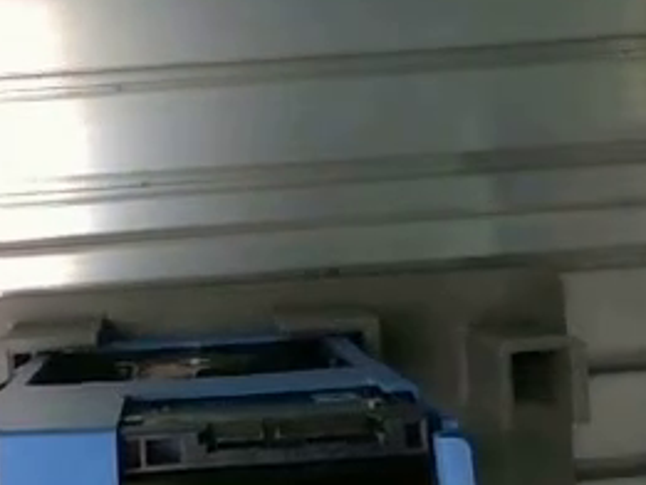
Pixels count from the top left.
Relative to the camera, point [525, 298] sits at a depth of 0.379 m.
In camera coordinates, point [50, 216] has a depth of 0.354 m.
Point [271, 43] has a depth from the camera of 0.363 m.
